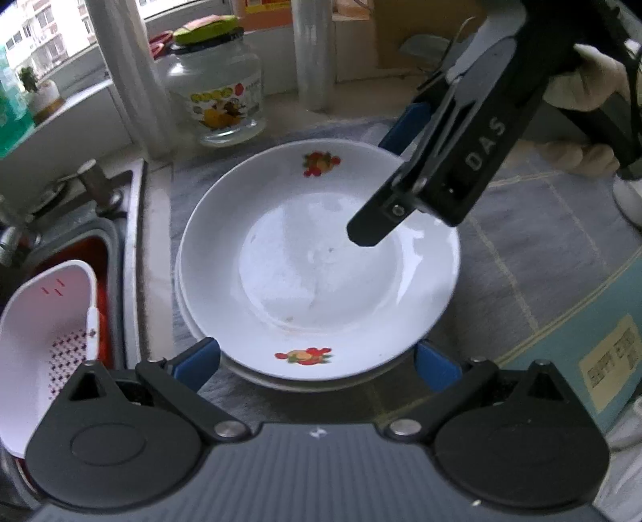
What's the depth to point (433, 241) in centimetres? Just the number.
17.0

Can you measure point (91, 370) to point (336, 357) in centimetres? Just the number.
10.9

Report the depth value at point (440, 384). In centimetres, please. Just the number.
10.1

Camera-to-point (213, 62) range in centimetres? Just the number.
24.1

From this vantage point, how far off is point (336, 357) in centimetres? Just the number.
14.3

